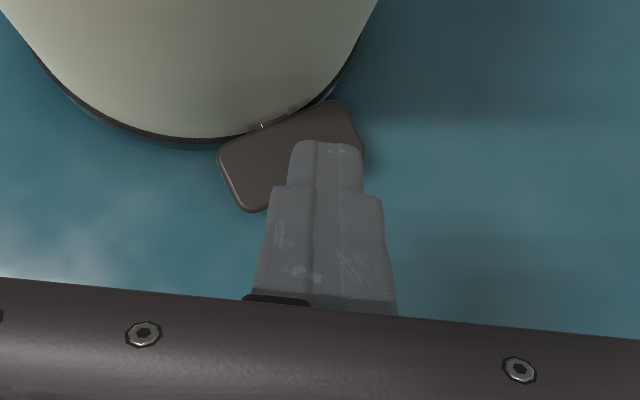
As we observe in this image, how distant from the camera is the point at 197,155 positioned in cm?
38.1

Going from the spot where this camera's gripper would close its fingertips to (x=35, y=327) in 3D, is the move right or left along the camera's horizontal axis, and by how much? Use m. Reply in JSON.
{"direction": "left", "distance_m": 0.038}

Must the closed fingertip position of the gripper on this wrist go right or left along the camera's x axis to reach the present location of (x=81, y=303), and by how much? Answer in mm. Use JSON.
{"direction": "left", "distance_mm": 34}

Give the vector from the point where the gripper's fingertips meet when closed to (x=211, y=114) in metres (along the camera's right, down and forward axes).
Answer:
(-0.065, -0.041, 0.147)

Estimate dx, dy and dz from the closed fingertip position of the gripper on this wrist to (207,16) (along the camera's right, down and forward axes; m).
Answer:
(-0.043, -0.060, 0.035)

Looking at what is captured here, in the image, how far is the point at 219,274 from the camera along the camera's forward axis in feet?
1.22

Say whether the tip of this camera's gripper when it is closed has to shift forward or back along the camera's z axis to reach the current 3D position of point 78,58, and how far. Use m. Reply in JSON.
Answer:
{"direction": "forward", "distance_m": 0.090}

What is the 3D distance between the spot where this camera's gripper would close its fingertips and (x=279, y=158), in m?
0.18

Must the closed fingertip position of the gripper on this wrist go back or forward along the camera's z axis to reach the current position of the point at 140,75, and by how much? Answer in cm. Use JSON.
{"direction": "forward", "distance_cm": 9.0}

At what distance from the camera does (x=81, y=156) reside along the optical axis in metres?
0.37

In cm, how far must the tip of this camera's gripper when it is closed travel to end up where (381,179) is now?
24.3

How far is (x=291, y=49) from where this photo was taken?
0.25 metres

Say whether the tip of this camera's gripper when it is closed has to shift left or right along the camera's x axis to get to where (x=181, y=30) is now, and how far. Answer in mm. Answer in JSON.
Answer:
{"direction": "left", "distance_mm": 55}

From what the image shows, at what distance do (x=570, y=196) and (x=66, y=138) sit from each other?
38.3 centimetres

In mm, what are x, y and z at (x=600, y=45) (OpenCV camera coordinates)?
(240, -132, 455)

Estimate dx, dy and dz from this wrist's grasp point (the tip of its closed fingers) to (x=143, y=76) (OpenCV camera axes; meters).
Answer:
(-0.086, -0.050, 0.091)

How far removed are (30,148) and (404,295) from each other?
0.924ft

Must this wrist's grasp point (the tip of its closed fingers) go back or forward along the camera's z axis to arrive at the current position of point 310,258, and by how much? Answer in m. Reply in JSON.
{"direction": "back", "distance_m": 0.056}

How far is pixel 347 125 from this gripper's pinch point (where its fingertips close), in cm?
19.9

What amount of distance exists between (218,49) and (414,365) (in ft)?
0.61
